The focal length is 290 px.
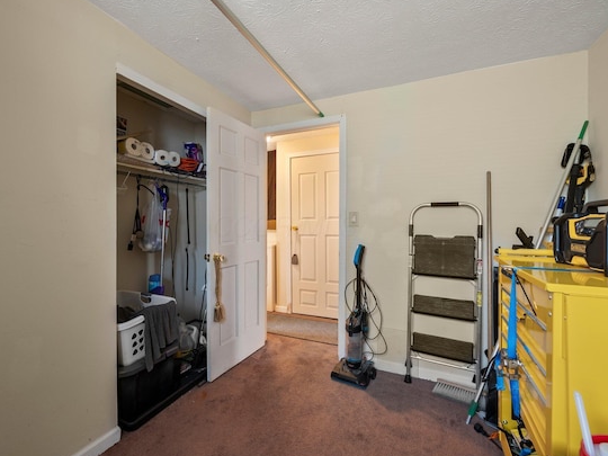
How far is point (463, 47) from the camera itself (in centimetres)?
188

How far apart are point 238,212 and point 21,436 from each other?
174 cm

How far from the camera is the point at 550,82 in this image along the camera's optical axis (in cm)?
202

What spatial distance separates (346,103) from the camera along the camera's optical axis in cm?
253

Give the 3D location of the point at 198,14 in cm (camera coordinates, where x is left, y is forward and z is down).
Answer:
(58, 150, -116)

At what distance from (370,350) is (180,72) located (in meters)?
2.69

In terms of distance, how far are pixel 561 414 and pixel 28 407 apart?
1946mm

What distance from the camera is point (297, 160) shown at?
3.81 meters

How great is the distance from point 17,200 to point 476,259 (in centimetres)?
269

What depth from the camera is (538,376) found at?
98cm

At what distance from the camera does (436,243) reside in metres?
2.25

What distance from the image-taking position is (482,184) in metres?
2.19

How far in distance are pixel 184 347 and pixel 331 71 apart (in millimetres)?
2415

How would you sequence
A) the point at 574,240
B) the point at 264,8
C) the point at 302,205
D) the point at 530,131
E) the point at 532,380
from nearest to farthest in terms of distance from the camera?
1. the point at 532,380
2. the point at 574,240
3. the point at 264,8
4. the point at 530,131
5. the point at 302,205

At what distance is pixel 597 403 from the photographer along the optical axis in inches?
30.9

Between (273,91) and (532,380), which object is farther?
(273,91)

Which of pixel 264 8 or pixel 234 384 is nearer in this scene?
pixel 264 8

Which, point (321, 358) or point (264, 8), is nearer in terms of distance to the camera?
point (264, 8)

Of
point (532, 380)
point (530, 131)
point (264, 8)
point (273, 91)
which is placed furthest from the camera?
point (273, 91)

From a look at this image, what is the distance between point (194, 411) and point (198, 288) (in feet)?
4.19

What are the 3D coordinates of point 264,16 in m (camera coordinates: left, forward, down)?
(0.22, 1.51, -1.14)

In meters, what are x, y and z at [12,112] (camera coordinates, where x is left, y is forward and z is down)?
(1.23, 1.11, -0.49)

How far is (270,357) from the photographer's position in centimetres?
259
